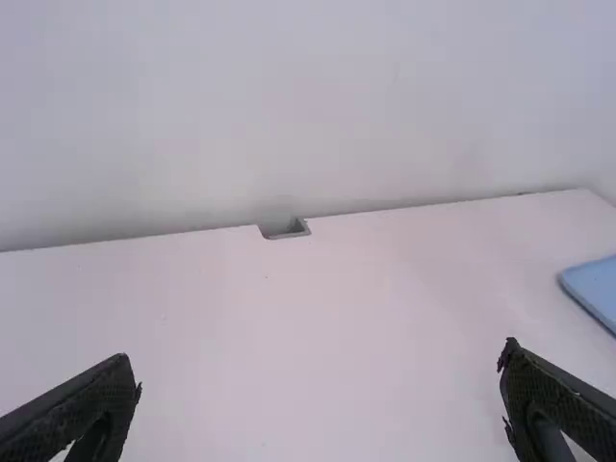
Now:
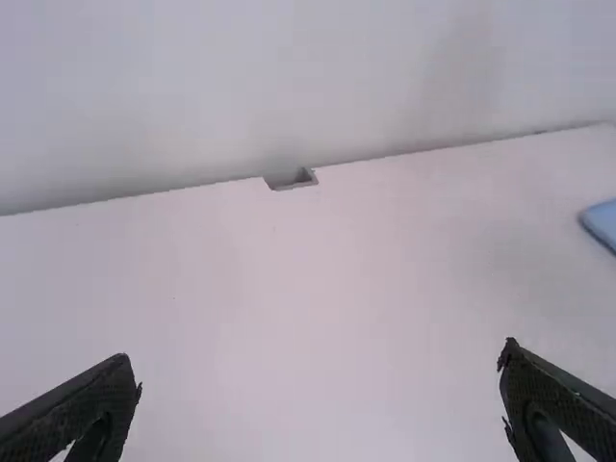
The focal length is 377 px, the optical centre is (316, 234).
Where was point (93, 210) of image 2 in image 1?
[91, 250]
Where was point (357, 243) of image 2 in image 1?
[344, 296]
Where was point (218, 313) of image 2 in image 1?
[206, 360]
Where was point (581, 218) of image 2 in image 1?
[560, 278]
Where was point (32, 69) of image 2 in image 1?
[51, 120]
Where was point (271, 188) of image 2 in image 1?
[265, 236]
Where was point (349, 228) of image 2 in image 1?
[338, 280]
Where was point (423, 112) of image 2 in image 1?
[412, 171]
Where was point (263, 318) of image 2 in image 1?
[249, 367]
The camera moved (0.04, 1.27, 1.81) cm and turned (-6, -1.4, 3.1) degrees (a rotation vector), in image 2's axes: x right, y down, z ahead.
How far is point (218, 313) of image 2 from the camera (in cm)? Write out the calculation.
Match in image 1: (206, 360)
Lens distortion: small
Without the rotation = (206, 360) rotated by (6, 1.4, -3.1) degrees = (225, 322)
Disparity in y = 322 - 313 = 9 px, too small to triangulate
Estimated depth ≈ 32.2 cm
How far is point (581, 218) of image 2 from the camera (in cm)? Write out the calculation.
Match in image 1: (560, 278)
Lens distortion: small
Without the rotation = (560, 278) rotated by (6, 1.4, -3.1) degrees = (573, 225)
Disparity in x = 573 - 581 = -8 px, too small to triangulate
Estimated depth ≈ 54.2 cm
